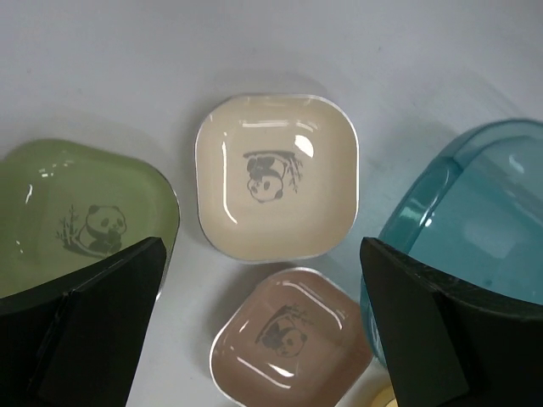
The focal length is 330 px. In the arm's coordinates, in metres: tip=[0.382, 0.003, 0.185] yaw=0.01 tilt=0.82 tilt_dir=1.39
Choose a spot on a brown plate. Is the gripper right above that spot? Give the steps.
Brown plate: pixel (293, 348)
Going straight down, the gripper lands at: (233, 210)
Offset right in the picture ≈ 0.060 m
Offset up in the picture ≈ -0.147 m
Picture right, in the arm's axes = (cos(yaw), sin(yaw)) = (cos(0.01), sin(0.01)) = (1.000, 0.010)
Picture up, in the arm's axes = (-sin(yaw), cos(yaw)) = (-0.010, 1.000)
Move = offset right * picture right + offset up * picture up = 0.060 * (1.000, 0.010) + (-0.147) * (-0.010, 1.000) = (0.061, -0.146) m
New position = tip + move = (0.382, 0.003) + (0.061, -0.146) = (0.443, -0.143) m
Length of the move = sqrt(0.061^2 + (-0.146)^2) = 0.158 m
Lined up (within 0.02 m)? 0.158 >= 0.02, so no
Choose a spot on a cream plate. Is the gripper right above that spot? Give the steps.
Cream plate: pixel (277, 156)
Going straight down, the gripper lands at: (233, 210)
Offset right in the picture ≈ 0.044 m
Offset up in the picture ≈ 0.051 m
Picture right, in the arm's axes = (cos(yaw), sin(yaw)) = (cos(0.01), sin(0.01)) = (1.000, 0.010)
Picture up, in the arm's axes = (-sin(yaw), cos(yaw)) = (-0.010, 1.000)
Move = offset right * picture right + offset up * picture up = 0.044 * (1.000, 0.010) + 0.051 * (-0.010, 1.000) = (0.043, 0.051) m
New position = tip + move = (0.382, 0.003) + (0.043, 0.051) = (0.425, 0.054) m
Length of the move = sqrt(0.043^2 + 0.051^2) = 0.067 m
Lined up (within 0.02 m)? 0.067 >= 0.02, so no
